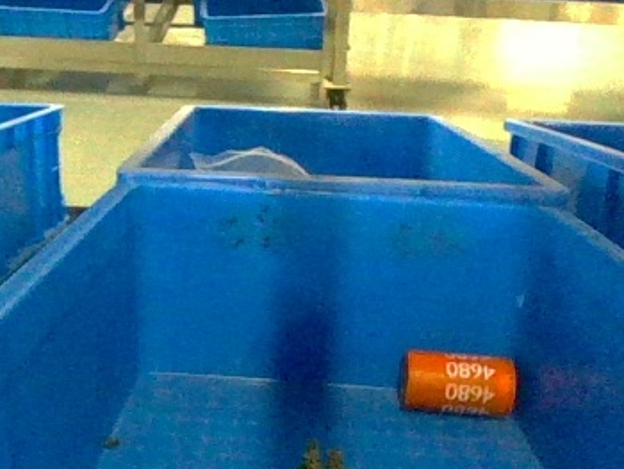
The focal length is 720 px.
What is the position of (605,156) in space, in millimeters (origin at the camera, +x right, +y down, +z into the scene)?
(274, -71, 722)

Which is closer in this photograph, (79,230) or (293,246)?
(79,230)

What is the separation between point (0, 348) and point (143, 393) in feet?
0.87

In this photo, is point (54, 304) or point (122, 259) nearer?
point (54, 304)

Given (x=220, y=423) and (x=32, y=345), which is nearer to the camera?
(x=32, y=345)

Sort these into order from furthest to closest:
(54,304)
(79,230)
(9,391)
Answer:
1. (79,230)
2. (54,304)
3. (9,391)

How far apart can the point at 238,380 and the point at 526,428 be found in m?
0.21

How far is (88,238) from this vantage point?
0.40m

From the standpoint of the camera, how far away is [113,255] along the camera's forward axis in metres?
0.46

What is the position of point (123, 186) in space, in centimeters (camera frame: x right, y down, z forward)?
(-13.6, -3.5, 51.4)

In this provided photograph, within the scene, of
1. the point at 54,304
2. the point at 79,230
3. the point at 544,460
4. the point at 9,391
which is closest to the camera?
the point at 9,391

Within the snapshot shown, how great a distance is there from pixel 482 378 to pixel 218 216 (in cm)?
22.5

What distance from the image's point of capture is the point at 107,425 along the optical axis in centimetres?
46.2

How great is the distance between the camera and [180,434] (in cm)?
48.2

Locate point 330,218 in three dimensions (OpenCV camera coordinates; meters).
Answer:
(0.013, -0.011, 0.534)

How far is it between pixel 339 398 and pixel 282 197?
15.9cm

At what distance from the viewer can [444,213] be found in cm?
53.6

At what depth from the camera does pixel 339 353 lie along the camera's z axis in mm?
558

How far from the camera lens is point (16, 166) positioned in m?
0.80

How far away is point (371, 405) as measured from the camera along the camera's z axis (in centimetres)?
53.8

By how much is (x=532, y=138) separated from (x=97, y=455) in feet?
2.23

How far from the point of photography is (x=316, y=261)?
0.54m

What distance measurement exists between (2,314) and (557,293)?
35.5 cm
